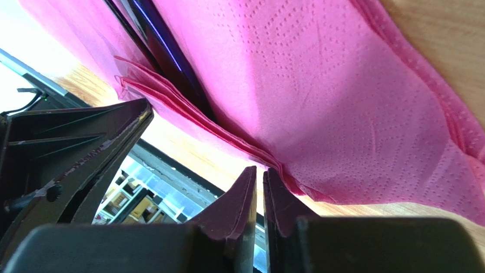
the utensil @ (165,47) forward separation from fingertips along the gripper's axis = 1.8 centimeters.
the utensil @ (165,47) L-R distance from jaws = Left: 3.7 centimeters.
